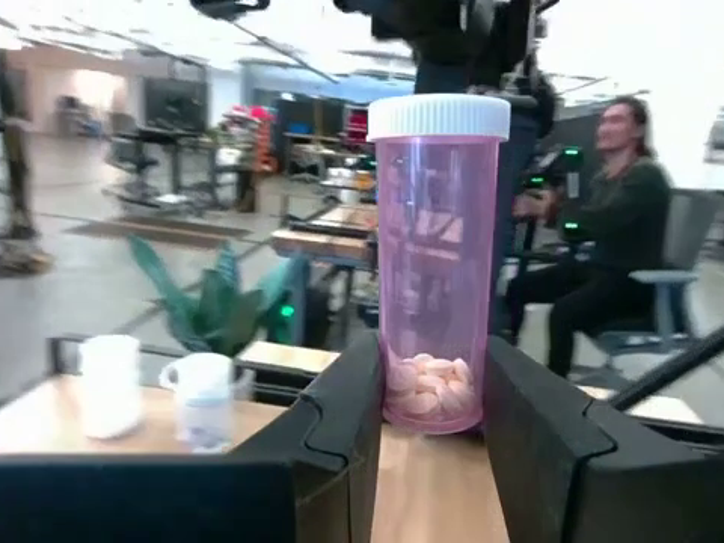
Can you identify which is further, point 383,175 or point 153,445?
point 153,445

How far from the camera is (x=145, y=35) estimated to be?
16.643ft

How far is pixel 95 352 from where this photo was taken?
0.322 m

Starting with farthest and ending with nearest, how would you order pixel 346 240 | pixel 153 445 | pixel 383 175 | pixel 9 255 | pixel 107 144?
pixel 107 144
pixel 9 255
pixel 346 240
pixel 153 445
pixel 383 175

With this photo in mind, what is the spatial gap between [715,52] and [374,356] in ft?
18.014

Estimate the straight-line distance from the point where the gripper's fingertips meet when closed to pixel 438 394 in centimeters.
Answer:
1.4

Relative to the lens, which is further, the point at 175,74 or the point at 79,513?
the point at 175,74

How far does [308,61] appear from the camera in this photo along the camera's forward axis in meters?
5.439

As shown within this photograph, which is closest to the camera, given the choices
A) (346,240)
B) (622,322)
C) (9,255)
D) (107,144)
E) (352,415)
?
(352,415)

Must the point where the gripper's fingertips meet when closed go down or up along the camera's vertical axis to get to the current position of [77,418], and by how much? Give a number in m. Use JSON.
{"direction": "down", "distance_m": 0.081}

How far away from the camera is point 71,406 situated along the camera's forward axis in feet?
1.182

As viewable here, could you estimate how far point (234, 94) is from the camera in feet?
17.952

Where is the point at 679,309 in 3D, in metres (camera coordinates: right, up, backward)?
(1.349, -0.163, -1.976)

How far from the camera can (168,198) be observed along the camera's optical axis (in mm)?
5774

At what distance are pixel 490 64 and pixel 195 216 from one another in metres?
5.735

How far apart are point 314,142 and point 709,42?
400.1 cm

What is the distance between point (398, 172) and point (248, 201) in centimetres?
608.8

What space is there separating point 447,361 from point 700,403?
2.845m

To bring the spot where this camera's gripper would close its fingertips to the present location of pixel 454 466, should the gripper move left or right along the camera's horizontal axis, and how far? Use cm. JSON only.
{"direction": "right", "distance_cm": 9.0}

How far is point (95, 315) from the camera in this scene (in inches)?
117.92

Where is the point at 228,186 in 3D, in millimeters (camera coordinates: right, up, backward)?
(-1552, 999, -5845)

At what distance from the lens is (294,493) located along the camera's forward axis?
3.9cm

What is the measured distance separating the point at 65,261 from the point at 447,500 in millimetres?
4195

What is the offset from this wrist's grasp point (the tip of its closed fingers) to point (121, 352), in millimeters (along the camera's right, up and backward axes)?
(-173, -33, -218)

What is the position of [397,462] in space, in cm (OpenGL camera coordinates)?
(4.1, -21.9, -55.7)

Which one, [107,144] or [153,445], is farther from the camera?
[107,144]

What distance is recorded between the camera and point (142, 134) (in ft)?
17.514
